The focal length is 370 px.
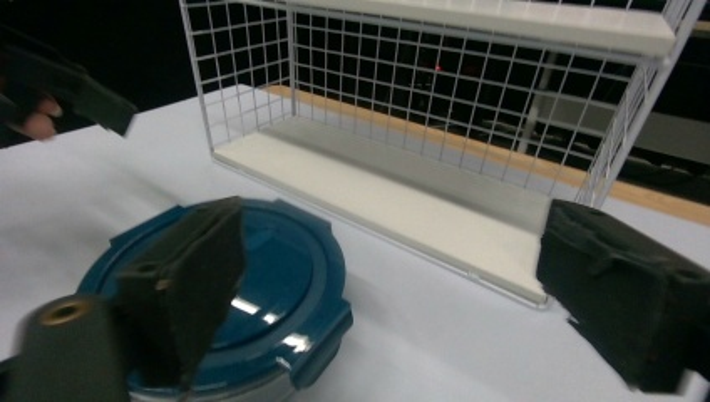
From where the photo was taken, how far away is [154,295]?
60 millimetres

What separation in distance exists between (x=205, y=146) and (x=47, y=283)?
9.80 inches

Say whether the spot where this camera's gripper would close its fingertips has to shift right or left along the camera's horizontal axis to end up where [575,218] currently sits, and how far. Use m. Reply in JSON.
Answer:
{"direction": "right", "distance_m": 0.042}

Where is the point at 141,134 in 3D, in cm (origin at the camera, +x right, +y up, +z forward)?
(-29.7, 9.2, 50.6)

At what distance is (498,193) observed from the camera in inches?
15.62

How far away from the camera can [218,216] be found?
82mm

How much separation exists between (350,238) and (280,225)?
11.2cm

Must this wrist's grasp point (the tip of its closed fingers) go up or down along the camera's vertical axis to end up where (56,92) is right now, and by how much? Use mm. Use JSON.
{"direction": "up", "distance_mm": 77}

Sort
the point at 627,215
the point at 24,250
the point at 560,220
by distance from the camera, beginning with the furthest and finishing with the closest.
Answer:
the point at 627,215 → the point at 24,250 → the point at 560,220

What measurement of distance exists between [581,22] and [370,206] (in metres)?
0.226

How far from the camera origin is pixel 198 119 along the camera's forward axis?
557 mm

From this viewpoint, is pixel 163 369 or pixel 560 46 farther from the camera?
pixel 560 46

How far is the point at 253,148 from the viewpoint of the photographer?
46.2cm

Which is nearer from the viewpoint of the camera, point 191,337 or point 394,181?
point 191,337

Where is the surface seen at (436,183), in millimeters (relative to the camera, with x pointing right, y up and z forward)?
(92, 19, 409)

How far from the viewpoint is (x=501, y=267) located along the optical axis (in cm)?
30.4

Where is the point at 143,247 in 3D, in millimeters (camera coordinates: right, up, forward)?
(-132, -29, 227)

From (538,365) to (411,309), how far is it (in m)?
0.093

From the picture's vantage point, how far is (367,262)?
0.321 metres

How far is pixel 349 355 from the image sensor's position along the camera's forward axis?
0.807ft

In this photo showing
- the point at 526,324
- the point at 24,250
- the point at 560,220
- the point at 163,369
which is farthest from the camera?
the point at 24,250

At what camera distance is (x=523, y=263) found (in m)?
0.309

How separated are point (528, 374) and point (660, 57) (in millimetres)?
201

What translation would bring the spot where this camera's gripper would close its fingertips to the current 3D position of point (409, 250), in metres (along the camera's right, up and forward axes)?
(0.041, -0.039, 0.221)

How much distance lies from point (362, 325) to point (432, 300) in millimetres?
62

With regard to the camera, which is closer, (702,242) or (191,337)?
(191,337)

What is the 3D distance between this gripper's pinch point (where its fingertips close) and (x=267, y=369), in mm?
101
